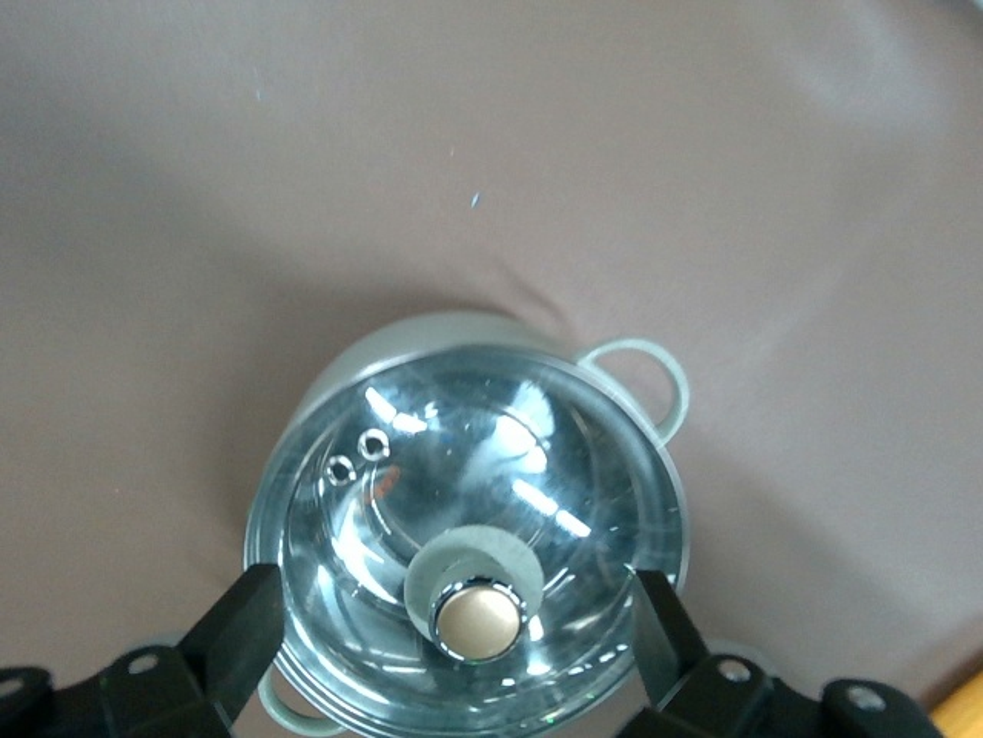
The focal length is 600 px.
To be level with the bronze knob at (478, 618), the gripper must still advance 9.6 cm.
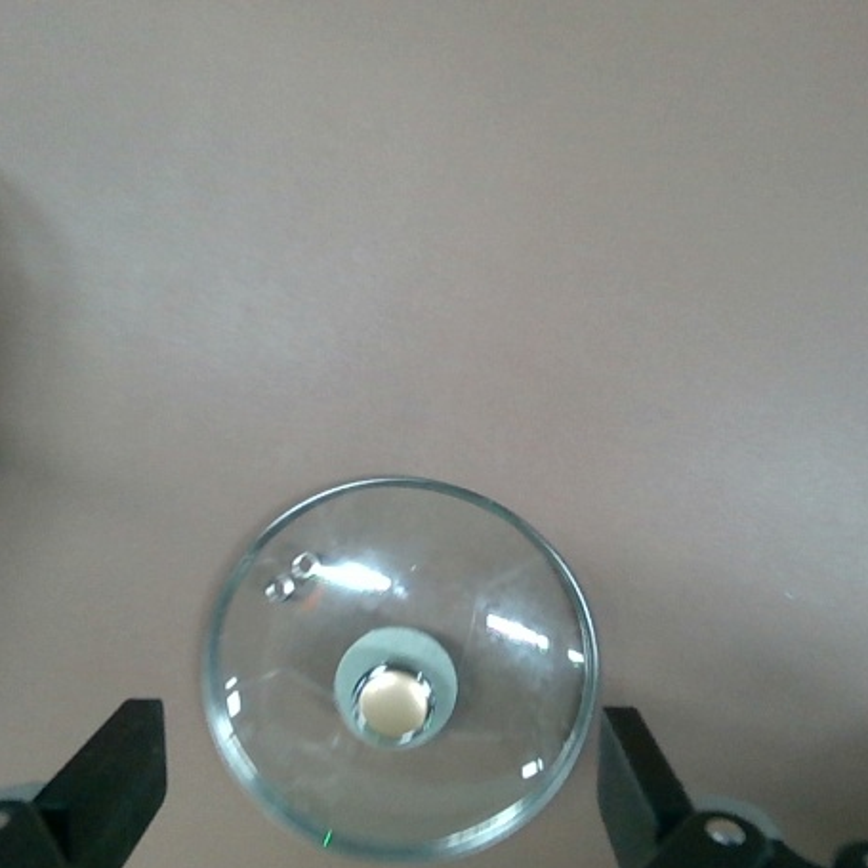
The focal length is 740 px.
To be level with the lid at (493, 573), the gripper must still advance 28.7 cm.
